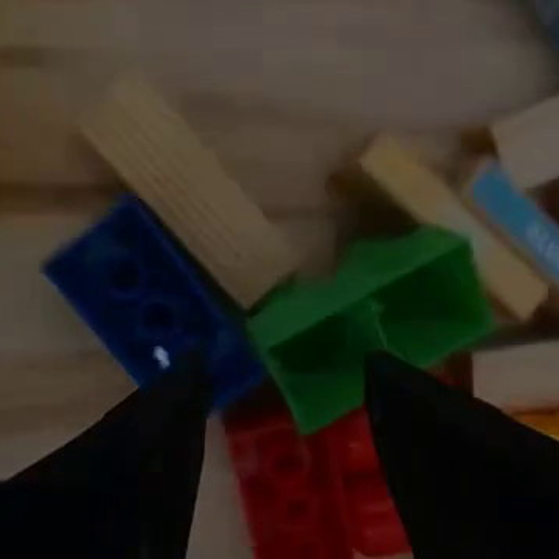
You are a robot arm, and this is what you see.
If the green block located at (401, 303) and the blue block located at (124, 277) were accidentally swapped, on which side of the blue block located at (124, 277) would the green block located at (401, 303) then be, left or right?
left
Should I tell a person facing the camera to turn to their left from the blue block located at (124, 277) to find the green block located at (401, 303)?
yes
